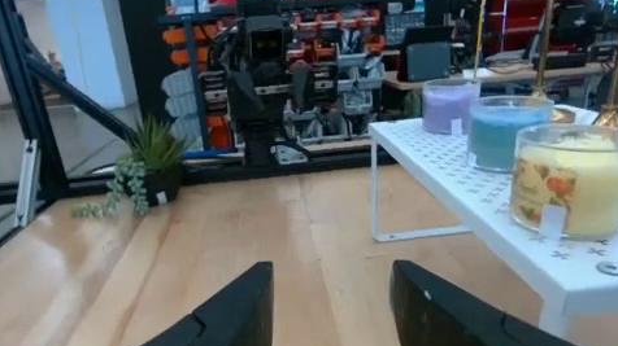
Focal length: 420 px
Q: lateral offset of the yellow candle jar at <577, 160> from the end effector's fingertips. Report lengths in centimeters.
11.4 right
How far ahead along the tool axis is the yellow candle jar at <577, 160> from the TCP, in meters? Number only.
0.081
